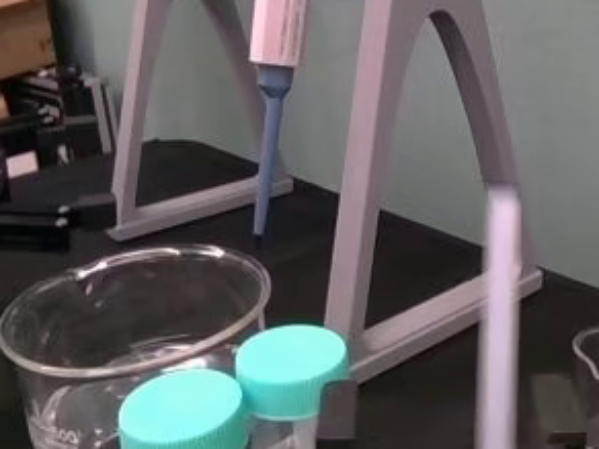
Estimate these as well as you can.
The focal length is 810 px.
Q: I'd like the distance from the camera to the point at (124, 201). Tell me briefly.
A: About 25.8 inches from the camera.
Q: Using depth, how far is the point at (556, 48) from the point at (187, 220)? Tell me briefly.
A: I'd say 15.9 inches.
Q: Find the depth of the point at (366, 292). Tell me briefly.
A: It's 17.1 inches away.
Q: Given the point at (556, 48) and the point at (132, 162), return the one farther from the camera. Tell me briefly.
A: The farther one is the point at (556, 48).
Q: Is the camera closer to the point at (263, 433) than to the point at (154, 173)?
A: Yep.
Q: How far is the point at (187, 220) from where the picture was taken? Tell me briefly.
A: About 27.1 inches.
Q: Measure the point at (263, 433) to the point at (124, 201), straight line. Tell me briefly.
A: Around 17.2 inches, point to point.
